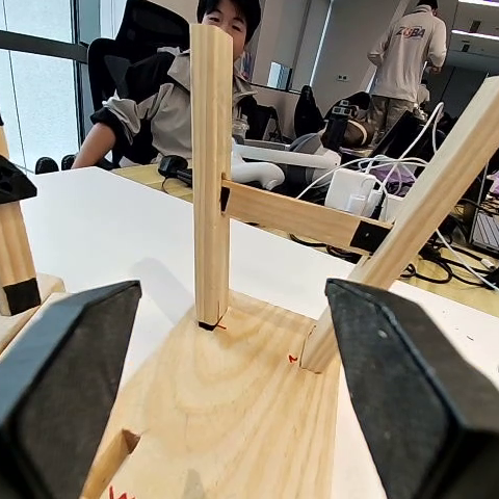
Estimate the physical length of the wooden stick near (209, 42) from the picture. About 206 millimeters, I think.
Say the depth of the wooden stick near (209, 42). About 197 millimeters.
